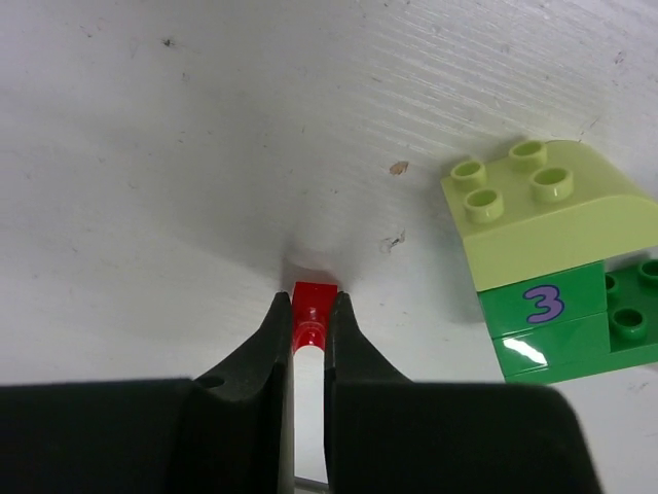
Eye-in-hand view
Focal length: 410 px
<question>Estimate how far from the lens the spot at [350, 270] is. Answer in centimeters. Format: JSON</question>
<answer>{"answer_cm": 14.7}</answer>
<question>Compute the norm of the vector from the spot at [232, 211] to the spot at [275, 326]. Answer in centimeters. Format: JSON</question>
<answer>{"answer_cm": 4.5}</answer>
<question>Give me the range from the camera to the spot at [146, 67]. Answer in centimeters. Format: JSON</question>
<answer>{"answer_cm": 10.7}</answer>
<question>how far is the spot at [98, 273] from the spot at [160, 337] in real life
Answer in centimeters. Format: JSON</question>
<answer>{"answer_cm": 3.9}</answer>
